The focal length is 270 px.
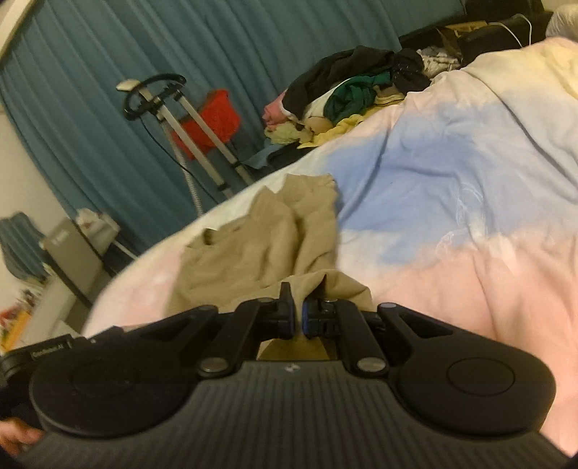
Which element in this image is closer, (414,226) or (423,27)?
(414,226)

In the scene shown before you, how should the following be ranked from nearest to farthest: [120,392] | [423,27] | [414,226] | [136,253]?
[120,392] → [414,226] → [423,27] → [136,253]

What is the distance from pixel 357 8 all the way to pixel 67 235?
193.6 cm

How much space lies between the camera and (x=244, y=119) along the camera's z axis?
4.399ft

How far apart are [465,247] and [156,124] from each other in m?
1.562

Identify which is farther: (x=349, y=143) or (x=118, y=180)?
(x=118, y=180)

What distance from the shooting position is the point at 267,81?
4.139 ft

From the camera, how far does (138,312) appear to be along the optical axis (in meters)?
0.392

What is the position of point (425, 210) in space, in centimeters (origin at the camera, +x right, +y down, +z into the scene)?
(13.0, -1.3, 24.2)

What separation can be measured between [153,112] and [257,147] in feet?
2.149

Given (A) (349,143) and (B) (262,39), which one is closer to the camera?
(A) (349,143)

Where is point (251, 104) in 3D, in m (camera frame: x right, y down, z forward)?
(-0.221, -0.632, 1.316)

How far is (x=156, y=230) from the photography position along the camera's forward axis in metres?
1.651

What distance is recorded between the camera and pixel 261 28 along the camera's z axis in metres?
1.110

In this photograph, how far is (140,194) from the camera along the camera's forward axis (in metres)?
1.512

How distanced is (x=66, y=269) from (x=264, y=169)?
1.111 m

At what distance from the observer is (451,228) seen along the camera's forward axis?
211mm

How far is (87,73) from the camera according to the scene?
1.064 meters

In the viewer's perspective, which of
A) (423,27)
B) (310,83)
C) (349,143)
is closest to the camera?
(349,143)

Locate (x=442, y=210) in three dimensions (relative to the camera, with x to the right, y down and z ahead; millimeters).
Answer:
(143, -13, 229)

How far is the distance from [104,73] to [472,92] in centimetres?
172.5

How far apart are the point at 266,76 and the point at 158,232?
1.210 meters

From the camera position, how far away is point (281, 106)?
1.109 m
